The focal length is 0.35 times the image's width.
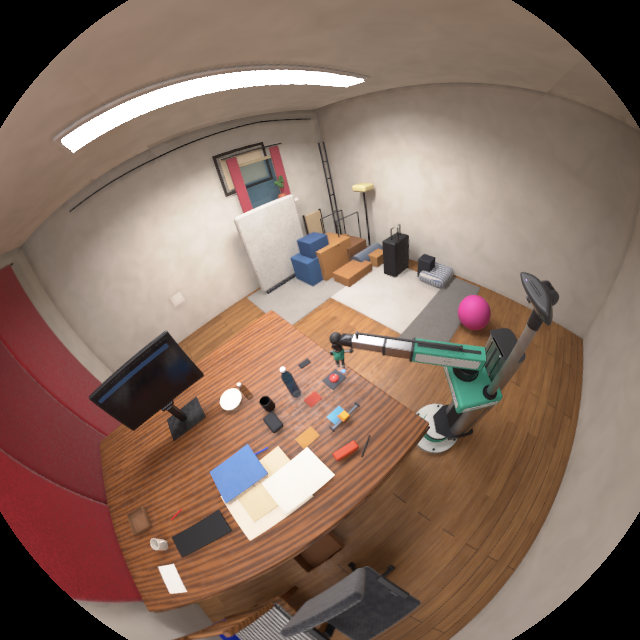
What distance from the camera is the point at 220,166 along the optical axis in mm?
2607

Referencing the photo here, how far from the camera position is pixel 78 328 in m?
1.976

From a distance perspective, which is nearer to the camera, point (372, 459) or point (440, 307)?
point (372, 459)

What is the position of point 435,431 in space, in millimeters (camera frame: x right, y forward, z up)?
(977, 1567, -943)

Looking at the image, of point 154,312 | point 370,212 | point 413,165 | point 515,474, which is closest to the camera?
point 515,474

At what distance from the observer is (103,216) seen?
1770mm

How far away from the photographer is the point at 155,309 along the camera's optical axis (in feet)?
9.440

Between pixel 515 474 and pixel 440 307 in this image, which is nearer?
pixel 515 474

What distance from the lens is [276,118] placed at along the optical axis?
2.679 meters

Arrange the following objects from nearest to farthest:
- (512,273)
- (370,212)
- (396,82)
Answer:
(396,82) → (512,273) → (370,212)

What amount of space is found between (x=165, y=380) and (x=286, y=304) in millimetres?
2413

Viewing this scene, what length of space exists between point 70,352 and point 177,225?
2328 mm

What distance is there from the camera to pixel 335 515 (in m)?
0.853

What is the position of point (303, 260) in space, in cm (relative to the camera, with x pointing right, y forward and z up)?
(-26.5, 352.1, 95.6)

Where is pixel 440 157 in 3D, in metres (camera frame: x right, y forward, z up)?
(1.659, 2.211, 2.237)

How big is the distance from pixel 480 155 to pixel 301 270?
3254mm

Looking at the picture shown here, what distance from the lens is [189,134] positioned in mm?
2032

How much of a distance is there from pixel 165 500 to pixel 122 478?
0.603 m

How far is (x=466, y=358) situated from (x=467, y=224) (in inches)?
104.96

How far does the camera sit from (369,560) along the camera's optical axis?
97.7cm

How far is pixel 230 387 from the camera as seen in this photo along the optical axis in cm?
160.7

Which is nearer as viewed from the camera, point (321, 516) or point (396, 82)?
point (321, 516)

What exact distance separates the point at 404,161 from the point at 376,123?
2.587 feet
